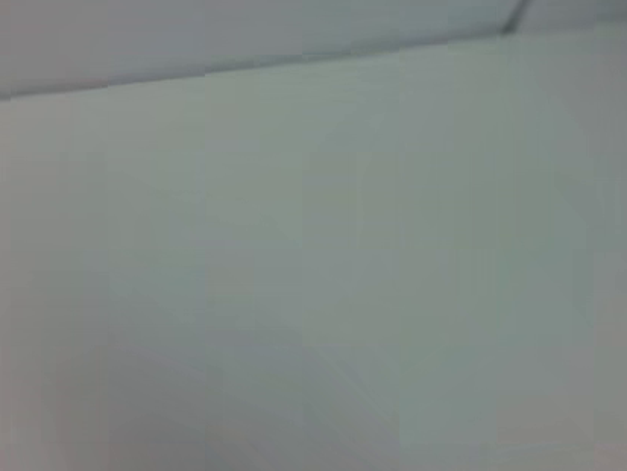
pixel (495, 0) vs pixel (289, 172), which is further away pixel (495, 0)
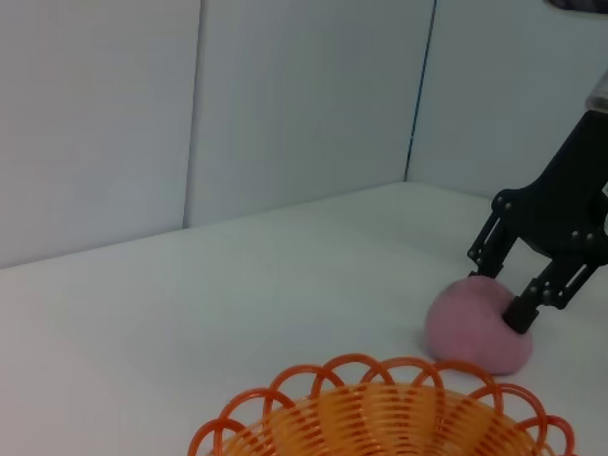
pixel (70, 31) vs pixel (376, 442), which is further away pixel (70, 31)
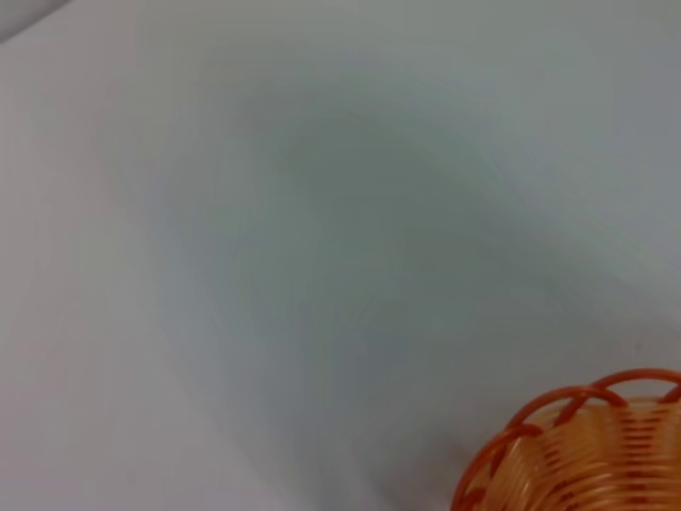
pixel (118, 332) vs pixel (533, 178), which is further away pixel (533, 178)
